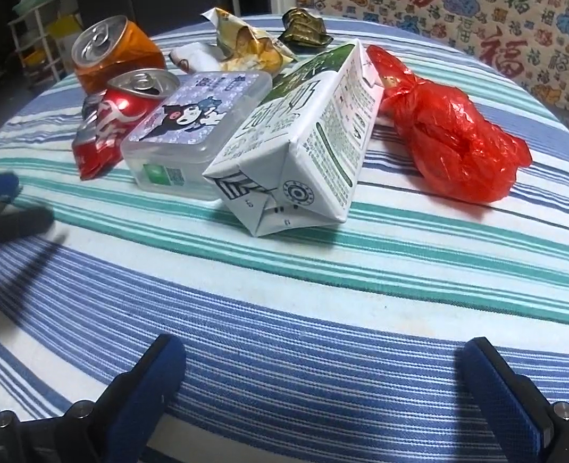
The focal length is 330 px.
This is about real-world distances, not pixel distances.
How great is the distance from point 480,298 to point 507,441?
0.064 metres

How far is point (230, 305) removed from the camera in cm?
12.2

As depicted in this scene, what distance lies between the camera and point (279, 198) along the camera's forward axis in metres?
0.117

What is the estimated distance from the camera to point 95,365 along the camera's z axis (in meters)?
0.108

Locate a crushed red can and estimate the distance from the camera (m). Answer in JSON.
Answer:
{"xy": [118, 122], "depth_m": 0.173}

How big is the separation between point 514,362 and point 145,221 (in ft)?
0.579

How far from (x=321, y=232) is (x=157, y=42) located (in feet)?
1.313

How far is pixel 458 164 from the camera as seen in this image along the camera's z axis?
126mm

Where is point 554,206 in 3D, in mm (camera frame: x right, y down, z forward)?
(151, -16, 138)

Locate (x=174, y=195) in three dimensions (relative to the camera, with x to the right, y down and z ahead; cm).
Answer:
(-5.9, -1.9, 16.6)

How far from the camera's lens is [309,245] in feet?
0.448

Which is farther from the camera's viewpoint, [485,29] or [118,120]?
[485,29]

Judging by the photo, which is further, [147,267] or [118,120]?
[118,120]

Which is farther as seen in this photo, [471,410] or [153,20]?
[153,20]

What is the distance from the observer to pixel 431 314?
0.363 feet

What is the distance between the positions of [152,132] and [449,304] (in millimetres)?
157

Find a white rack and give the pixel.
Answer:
(38, 27)

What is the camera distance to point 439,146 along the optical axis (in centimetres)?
13.1

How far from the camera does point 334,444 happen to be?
8.6 cm

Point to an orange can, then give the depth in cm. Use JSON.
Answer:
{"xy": [113, 49], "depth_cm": 18.4}

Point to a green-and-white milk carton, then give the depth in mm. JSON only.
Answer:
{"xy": [309, 139], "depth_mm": 103}

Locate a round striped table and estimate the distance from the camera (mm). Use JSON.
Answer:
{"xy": [379, 298], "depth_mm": 118}

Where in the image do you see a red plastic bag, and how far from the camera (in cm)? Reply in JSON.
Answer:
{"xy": [452, 139], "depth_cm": 12.5}
